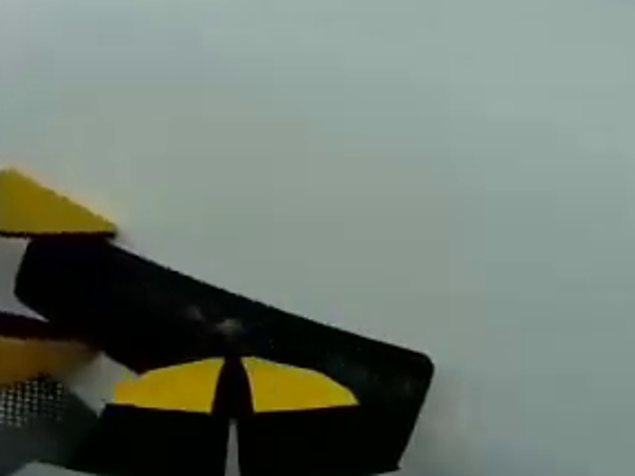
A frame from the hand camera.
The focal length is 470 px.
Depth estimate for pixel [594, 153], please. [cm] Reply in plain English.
Its depth is about 12.7 centimetres.
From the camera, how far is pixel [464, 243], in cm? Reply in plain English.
It's about 13.7 centimetres away.
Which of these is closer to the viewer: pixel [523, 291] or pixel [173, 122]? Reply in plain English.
Pixel [523, 291] is the nearer one.
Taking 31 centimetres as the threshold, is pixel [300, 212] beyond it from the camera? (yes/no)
no
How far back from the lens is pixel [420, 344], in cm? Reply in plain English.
About 14.0 centimetres from the camera.
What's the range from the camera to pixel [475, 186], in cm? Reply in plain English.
13.6 centimetres, roughly.
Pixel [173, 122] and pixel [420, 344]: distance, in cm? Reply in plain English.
I'd say 11.5 centimetres.
